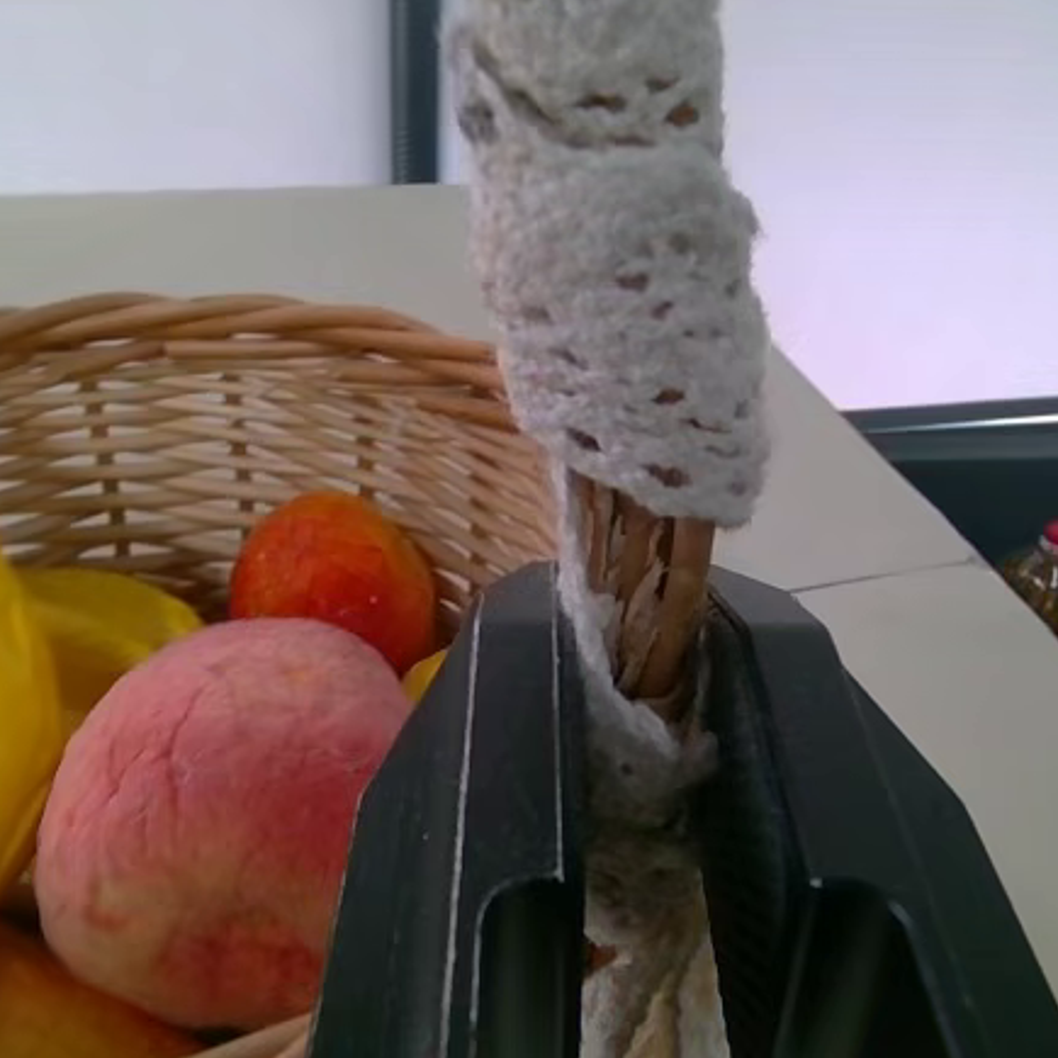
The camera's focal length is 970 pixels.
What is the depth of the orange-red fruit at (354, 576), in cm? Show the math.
Physical span ≈ 4.4 cm
Edges: (247, 540), (434, 603)
Span in pixels = sqrt((434 - 247)^2 + (603 - 540)^2) = 197 px
Depth = focal length * physical span / span in pixels = 970 * 4.4 / 197 = 21.7 cm
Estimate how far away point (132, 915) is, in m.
0.137
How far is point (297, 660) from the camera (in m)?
0.155
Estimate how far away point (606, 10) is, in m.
0.061
